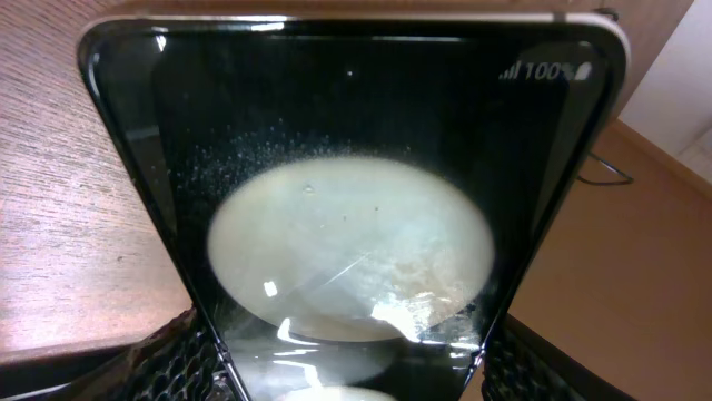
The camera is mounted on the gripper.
[INFO] the spot at column 294, row 254 camera depth: 2.9 in
[INFO] closer one (the spot at column 470, row 360, the spot at column 639, row 185): the spot at column 470, row 360
[INFO] deeper object, the spot at column 689, row 185 vs the spot at column 53, row 32: the spot at column 689, row 185
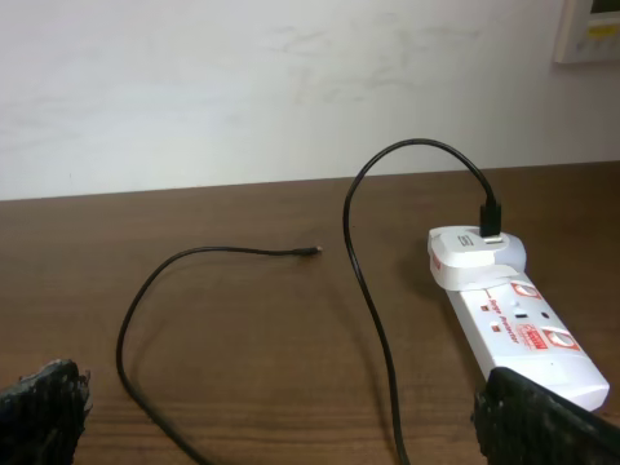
[INFO] the spot at column 452, row 335 camera depth: 13.4 in
[INFO] closer one (the spot at column 9, row 412, the spot at column 48, row 354): the spot at column 9, row 412
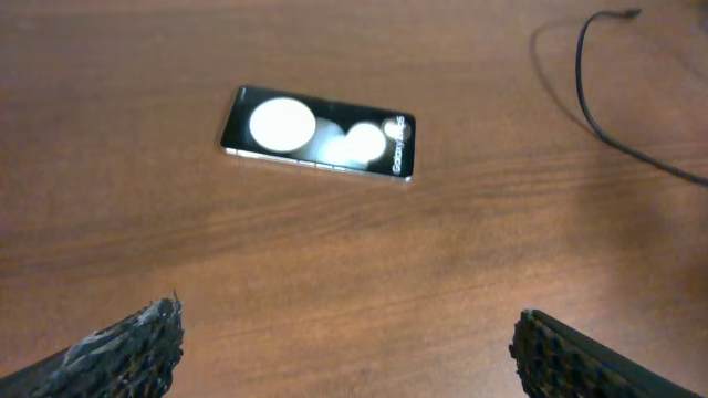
[INFO] the spot at column 64, row 259 camera depth: 10.1 in
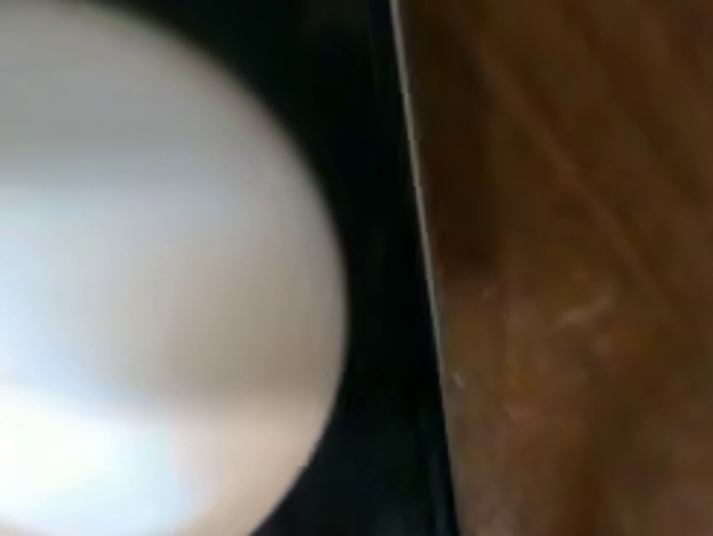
[INFO] the spot at column 574, row 286 camera depth: 3.5 in
